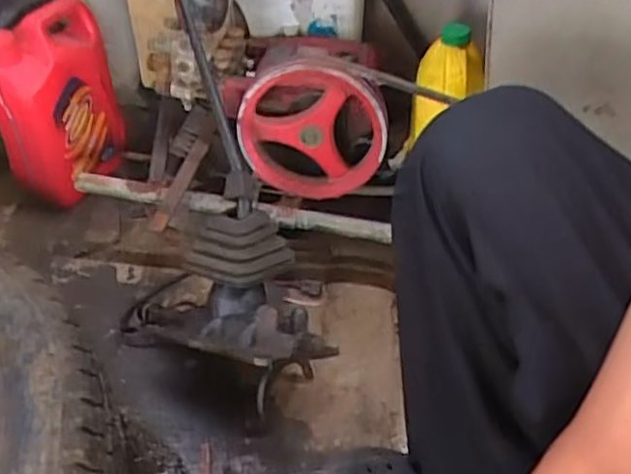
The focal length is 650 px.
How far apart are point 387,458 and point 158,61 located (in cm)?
57.0

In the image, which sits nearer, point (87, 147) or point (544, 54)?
point (544, 54)

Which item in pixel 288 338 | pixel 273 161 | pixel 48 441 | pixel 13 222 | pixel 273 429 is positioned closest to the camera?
pixel 48 441

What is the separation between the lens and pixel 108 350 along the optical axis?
2.792 feet

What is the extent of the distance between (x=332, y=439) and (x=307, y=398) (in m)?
0.06

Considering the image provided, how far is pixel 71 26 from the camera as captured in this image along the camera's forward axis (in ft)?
3.12

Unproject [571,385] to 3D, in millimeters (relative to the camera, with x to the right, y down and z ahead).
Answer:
(165, 95, 421)

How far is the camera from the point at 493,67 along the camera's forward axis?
29.31 inches

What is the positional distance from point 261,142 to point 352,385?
32.5cm

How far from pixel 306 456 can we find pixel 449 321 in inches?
13.97

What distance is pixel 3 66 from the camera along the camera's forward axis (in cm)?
84.5

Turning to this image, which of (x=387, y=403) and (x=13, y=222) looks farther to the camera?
(x=13, y=222)

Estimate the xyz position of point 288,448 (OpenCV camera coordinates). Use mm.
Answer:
(-32, 247, 763)

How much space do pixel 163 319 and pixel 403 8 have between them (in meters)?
0.59

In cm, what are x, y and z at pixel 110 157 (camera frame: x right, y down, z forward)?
(-33.0, -12.8, 103.7)

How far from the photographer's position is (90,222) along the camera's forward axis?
3.251 feet

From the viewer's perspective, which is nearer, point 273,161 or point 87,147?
point 273,161

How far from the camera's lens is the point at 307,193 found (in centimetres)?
85.3

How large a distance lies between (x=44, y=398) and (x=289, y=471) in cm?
28.2

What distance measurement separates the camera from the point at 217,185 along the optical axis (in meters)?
0.86

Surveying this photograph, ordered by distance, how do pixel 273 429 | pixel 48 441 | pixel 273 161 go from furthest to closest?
pixel 273 161 > pixel 273 429 > pixel 48 441

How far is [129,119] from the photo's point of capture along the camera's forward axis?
1217mm

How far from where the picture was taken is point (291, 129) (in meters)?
0.79
